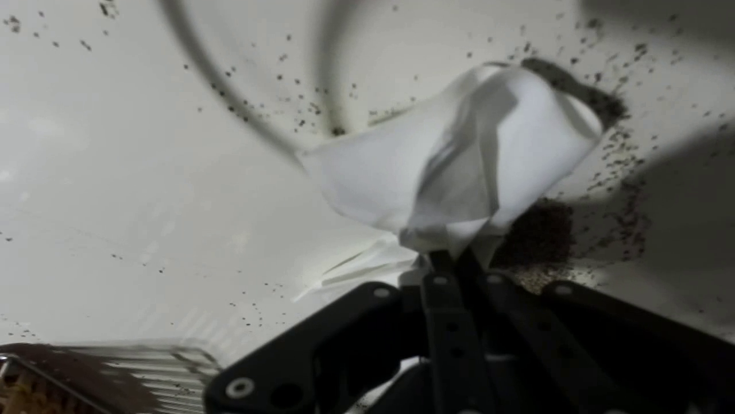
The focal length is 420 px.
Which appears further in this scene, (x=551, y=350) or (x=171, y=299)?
(x=171, y=299)

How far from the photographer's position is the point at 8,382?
23.9 cm

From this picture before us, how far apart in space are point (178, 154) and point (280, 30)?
0.060 meters

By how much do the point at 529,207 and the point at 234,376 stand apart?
0.351 feet

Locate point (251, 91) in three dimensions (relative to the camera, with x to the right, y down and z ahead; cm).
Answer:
(-3.6, -3.6, 12.7)

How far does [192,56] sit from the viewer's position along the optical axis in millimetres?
119

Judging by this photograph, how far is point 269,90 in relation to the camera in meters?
0.126

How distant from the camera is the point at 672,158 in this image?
0.453 ft

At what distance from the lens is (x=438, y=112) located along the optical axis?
12.4 centimetres

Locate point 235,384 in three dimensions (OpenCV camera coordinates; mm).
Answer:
(-28, 36, 86)

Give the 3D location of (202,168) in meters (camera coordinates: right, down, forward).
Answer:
(-0.060, -0.015, 0.149)

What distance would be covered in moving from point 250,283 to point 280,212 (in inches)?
2.12

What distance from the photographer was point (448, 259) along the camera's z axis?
14.4 cm

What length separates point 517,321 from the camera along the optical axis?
0.100 meters

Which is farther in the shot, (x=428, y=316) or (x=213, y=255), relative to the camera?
(x=213, y=255)

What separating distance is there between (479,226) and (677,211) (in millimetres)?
77

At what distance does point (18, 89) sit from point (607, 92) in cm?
17.6

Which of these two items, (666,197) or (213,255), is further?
(213,255)

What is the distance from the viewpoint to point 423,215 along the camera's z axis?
14.3 centimetres

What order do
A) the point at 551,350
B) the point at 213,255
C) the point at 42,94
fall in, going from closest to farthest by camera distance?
1. the point at 551,350
2. the point at 42,94
3. the point at 213,255

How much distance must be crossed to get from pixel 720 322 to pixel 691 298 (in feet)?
0.104

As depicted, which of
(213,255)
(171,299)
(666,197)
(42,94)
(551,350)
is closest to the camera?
(551,350)

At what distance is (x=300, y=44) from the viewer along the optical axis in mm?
116
